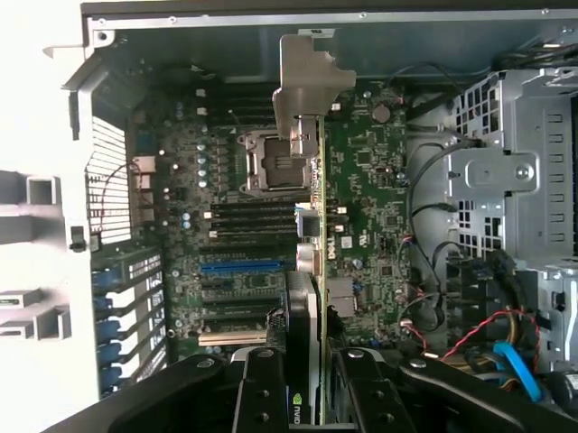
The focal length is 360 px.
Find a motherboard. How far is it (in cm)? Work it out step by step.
Position in the image: (229, 188)
Opposite edges: (149, 225), (404, 208)
Apparent size = √((404 - 149)² + (225 - 208)²) = 256 px
Real size ≈ 29.1 cm
Distance from the camera = focal length × real size / apparent size = 360 × 29.1 / 256 = 40.9 cm
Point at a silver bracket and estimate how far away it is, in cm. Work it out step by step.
Position in the image: (482, 173)
Opposite edges: (449, 175), (536, 175)
Apparent size = 536 - 449 = 87 px
Real size ≈ 8.3 cm
Distance from the camera = focal length × real size / apparent size = 360 × 8.3 / 87 = 34.3 cm
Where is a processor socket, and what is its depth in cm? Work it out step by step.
Position in the image: (275, 175)
Opposite edges: (273, 131), (278, 196)
Apparent size = √((278 - 273)² + (196 - 131)²) = 65 px
Real size ≈ 7.4 cm
Distance from the camera = focal length × real size / apparent size = 360 × 7.4 / 65 = 41.0 cm
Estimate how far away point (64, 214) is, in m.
0.25
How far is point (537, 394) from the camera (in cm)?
27.0
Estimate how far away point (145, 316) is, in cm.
34.9
